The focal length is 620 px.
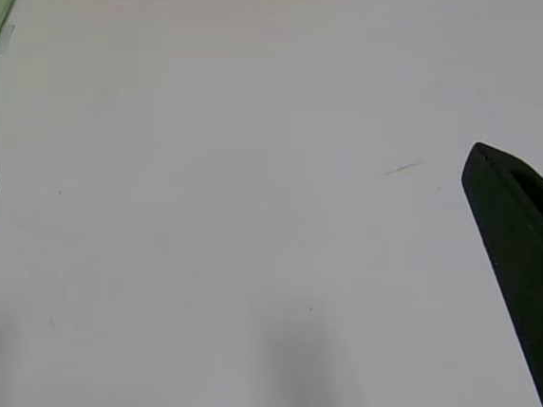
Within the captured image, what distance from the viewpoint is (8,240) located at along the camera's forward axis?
217 mm

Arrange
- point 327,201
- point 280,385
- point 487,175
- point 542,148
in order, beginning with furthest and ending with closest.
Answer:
point 542,148 → point 327,201 → point 280,385 → point 487,175

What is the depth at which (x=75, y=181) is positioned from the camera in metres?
0.243

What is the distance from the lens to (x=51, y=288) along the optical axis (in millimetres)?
204

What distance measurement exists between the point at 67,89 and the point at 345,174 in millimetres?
137

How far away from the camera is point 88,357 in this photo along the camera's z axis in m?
0.188

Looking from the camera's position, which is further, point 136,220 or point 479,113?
point 479,113

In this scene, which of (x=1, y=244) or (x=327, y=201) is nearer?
(x=1, y=244)

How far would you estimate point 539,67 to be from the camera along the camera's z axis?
34.0 cm

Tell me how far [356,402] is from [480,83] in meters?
0.194

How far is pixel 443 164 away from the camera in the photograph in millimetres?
274

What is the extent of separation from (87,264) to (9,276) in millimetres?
28

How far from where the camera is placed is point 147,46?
1.062ft

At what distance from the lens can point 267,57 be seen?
32.5cm

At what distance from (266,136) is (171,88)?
5.7cm

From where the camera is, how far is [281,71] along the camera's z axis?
0.317m

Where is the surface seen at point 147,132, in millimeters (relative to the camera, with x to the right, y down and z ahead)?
(-56, -32, 270)

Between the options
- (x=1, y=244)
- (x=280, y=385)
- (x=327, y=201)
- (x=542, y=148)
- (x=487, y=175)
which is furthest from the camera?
(x=542, y=148)

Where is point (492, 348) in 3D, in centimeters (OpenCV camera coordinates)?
(6.9, 4.6, 20.9)

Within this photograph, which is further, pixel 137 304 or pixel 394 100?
pixel 394 100

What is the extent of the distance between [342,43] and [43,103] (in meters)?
0.163

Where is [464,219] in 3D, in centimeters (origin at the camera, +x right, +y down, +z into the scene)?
(7.2, 0.6, 25.1)

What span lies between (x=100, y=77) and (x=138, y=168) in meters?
0.073
